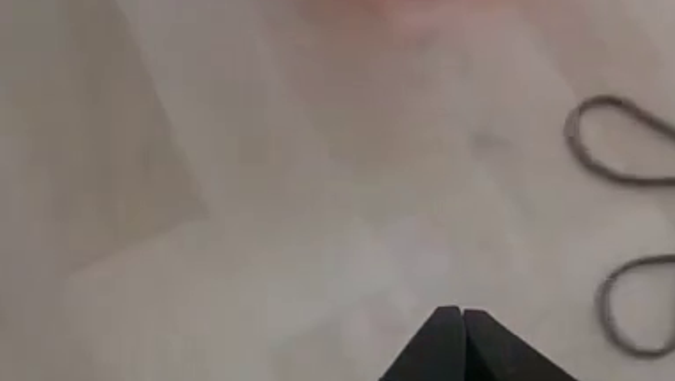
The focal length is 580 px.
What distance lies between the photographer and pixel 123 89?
222 mm

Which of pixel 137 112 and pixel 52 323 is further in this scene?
pixel 137 112

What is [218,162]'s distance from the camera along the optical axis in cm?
20.8

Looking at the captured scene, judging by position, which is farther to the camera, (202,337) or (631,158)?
(631,158)

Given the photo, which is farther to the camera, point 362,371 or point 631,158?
point 631,158

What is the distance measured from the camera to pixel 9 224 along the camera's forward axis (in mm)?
200

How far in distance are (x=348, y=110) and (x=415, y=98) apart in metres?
0.026

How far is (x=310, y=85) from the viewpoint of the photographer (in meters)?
0.220

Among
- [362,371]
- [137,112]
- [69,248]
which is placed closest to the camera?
[362,371]

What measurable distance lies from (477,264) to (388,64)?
0.282 ft

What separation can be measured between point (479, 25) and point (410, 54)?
32 mm

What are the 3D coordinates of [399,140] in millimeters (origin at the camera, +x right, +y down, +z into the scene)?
(23, -18, 209)

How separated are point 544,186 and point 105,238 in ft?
0.493

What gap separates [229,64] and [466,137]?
93mm

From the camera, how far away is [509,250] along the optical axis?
189mm

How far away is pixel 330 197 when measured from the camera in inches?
7.88

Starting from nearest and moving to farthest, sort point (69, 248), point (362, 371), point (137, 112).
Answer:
point (362, 371) < point (69, 248) < point (137, 112)

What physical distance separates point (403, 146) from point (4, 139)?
0.452ft

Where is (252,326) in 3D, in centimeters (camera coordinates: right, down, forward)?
(-2.6, 4.3, 18.2)

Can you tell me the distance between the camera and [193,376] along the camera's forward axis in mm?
176

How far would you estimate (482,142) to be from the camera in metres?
0.207

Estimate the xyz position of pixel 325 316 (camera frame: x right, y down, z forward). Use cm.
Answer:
(-0.4, 4.0, 18.2)

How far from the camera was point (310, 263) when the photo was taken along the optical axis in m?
0.190
